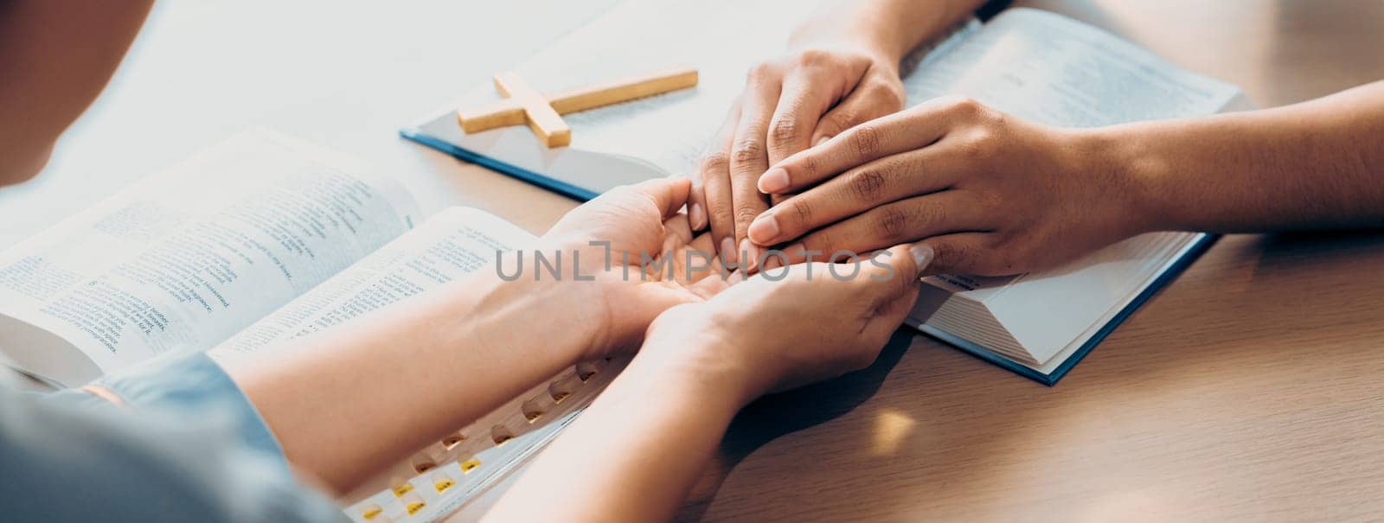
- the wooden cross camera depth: 85.1 cm
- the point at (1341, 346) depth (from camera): 68.5 cm
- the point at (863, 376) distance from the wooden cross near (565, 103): 24.3 cm
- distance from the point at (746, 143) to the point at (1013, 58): 17.8 cm
